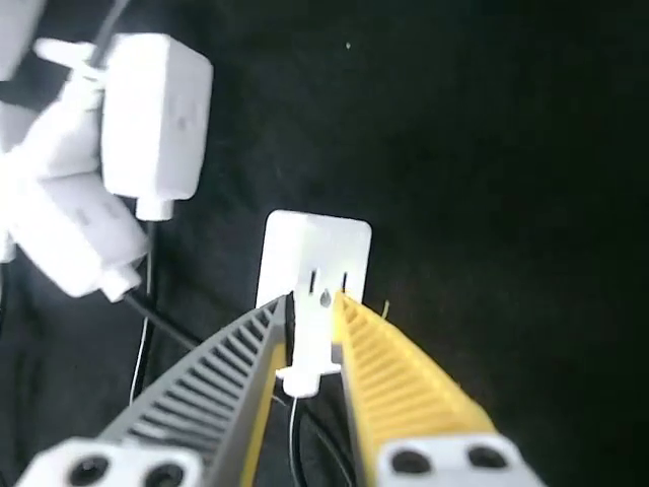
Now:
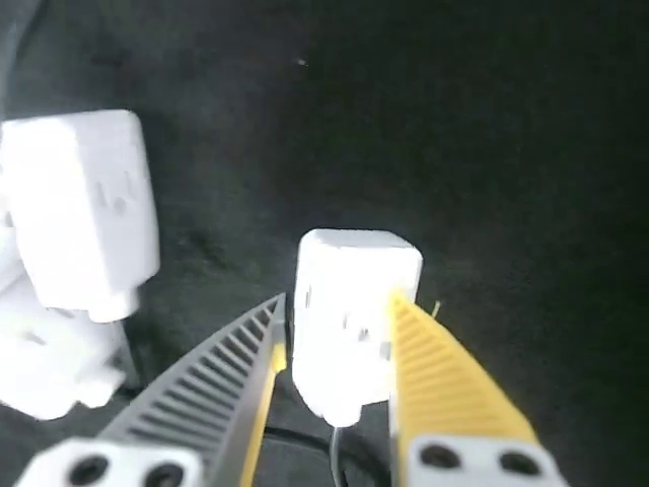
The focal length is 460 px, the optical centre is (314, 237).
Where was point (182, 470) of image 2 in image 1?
on the gripper
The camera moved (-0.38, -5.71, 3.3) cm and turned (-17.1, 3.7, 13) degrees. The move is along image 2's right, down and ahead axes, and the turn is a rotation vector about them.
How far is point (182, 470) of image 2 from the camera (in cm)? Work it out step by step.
In image 1: it moves with the camera, so can't triangulate
Estimated depth ≈ 7.1 cm
